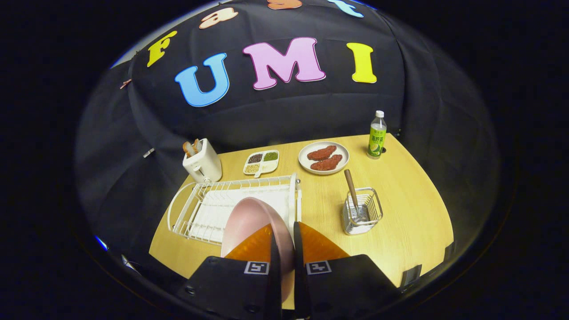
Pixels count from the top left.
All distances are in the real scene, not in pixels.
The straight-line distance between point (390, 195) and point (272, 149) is 563 millimetres.
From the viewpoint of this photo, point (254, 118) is 677 millimetres away.
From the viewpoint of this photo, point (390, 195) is 365 millimetres away.
